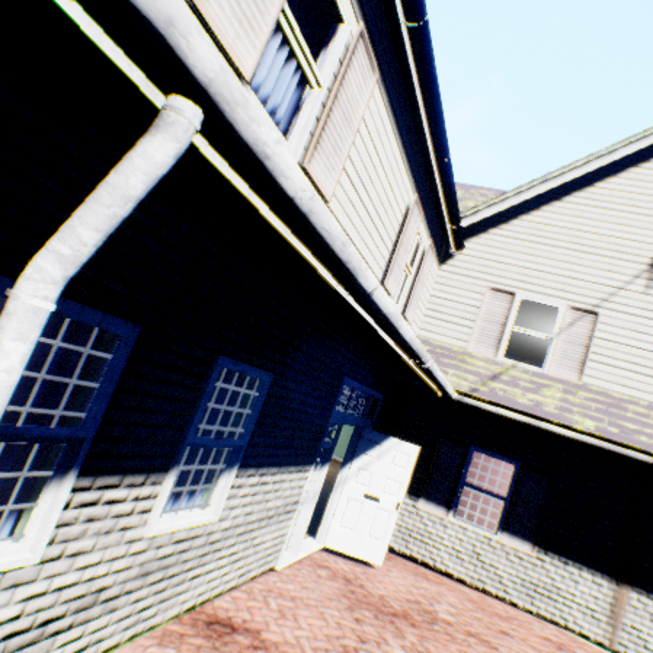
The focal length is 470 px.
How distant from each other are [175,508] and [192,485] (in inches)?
10.7

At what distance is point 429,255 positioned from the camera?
9.33 m

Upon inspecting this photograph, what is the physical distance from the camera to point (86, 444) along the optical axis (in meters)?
3.15

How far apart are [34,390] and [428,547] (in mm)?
8530

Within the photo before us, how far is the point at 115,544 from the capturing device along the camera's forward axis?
3.71 m

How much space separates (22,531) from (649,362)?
1020 centimetres

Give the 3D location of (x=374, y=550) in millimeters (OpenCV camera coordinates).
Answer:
(901, 4050, 8339)

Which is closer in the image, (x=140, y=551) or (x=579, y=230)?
(x=140, y=551)

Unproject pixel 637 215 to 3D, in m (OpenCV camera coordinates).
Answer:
(6.81, -2.41, 9.62)

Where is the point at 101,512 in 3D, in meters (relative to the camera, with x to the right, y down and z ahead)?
(-1.60, 1.34, 3.49)

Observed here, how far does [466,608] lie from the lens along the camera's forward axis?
305 inches

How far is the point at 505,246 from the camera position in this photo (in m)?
10.5

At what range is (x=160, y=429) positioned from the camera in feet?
12.5

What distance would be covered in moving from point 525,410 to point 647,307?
143 inches

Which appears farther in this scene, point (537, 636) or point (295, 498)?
point (537, 636)

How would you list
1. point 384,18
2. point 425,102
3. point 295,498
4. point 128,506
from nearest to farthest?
point 128,506 < point 384,18 < point 425,102 < point 295,498

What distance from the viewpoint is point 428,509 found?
378 inches

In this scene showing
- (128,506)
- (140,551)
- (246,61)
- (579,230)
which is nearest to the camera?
(246,61)

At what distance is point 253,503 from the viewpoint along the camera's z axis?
5.61 m

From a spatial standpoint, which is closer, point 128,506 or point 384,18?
point 128,506

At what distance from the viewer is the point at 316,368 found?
616 cm

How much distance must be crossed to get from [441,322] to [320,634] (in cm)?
690

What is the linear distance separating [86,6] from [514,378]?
30.8 ft
